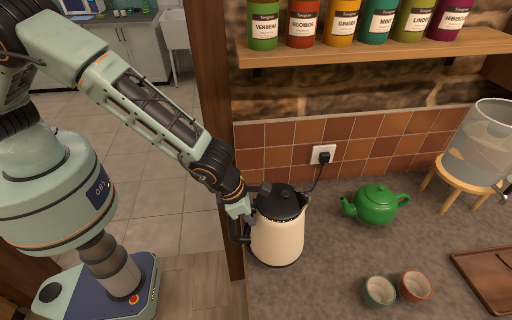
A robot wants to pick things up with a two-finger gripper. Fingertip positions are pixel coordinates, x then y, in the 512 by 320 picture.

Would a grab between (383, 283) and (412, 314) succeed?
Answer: No

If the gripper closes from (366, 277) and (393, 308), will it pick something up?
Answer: Yes

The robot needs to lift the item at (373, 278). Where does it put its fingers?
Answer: [[360, 283], [390, 311]]

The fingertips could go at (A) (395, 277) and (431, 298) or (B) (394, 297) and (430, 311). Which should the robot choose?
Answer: A

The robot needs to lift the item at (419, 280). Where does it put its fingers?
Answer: [[397, 274], [429, 304]]

